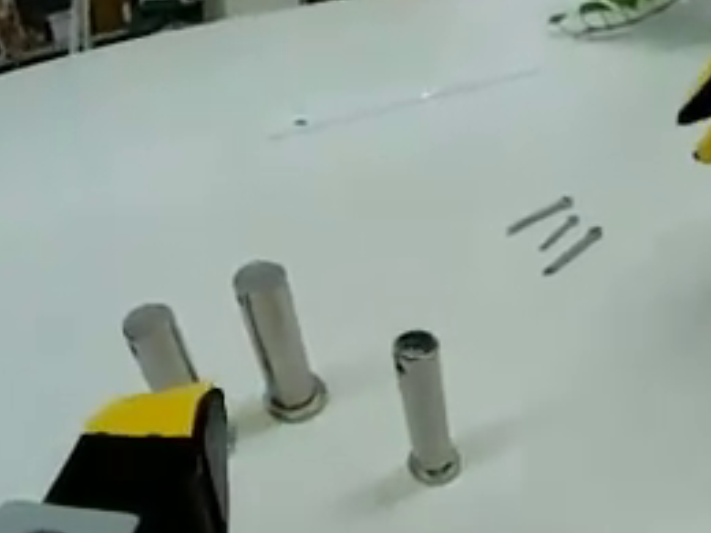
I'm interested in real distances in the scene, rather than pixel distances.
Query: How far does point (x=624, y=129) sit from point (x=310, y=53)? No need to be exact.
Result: approximately 17in
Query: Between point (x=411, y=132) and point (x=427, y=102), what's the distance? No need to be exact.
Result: approximately 3in
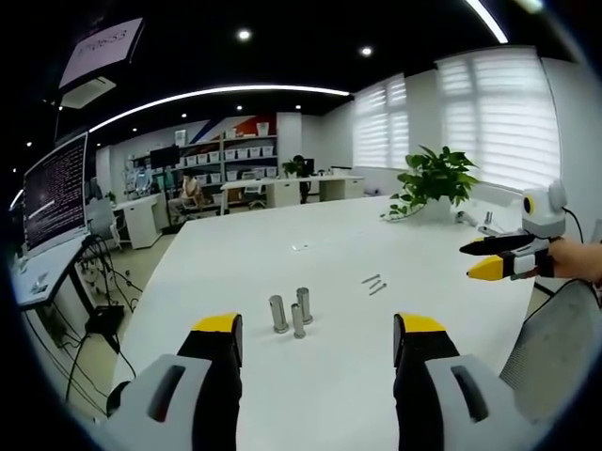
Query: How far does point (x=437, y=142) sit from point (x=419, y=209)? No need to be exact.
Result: approximately 88in
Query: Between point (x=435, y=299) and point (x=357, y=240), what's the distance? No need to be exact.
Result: approximately 14in
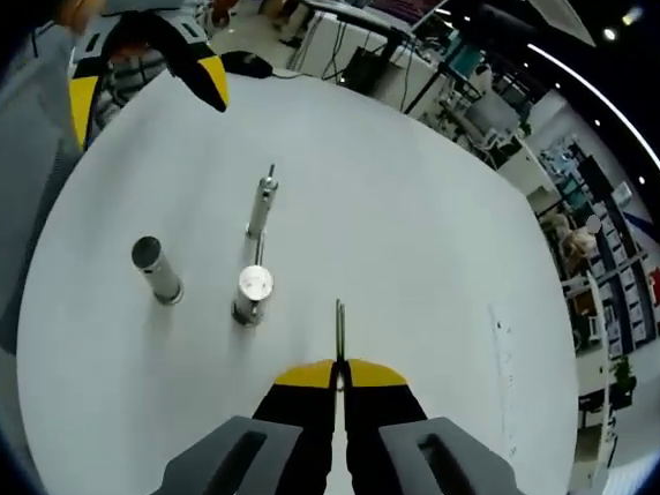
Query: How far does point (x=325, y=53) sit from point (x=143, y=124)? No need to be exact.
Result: approximately 63in
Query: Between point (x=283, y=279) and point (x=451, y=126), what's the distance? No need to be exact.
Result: approximately 115in
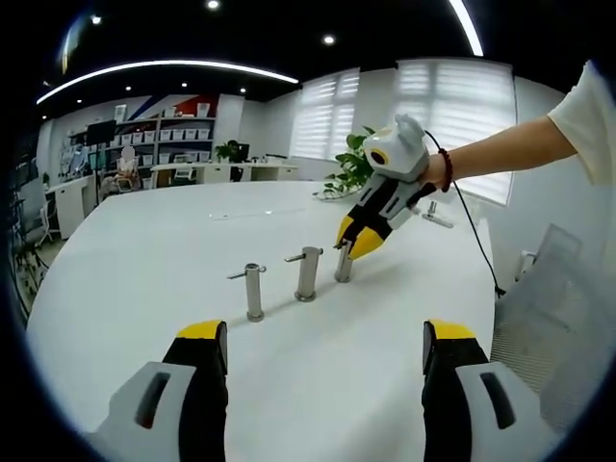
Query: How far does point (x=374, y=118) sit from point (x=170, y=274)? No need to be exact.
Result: approximately 126in
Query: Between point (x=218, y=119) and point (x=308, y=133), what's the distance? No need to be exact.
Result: approximately 103in
